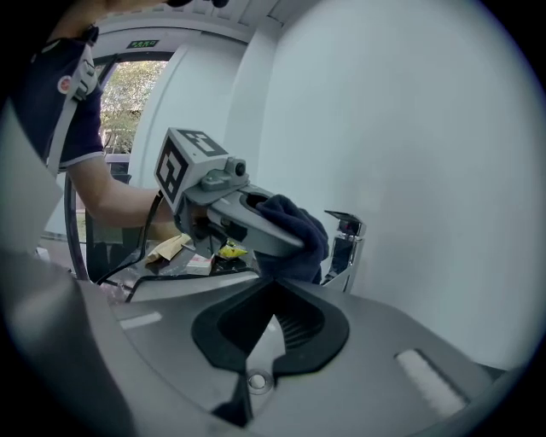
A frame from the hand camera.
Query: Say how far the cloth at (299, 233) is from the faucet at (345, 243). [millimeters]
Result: 117 millimeters
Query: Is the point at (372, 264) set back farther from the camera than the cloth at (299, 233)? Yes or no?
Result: yes
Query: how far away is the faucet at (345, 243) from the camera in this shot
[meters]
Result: 0.187 meters
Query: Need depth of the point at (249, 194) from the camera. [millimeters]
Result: 155 millimeters
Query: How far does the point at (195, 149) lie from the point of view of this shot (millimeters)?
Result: 102 millimeters
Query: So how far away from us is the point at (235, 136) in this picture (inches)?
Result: 22.6 inches
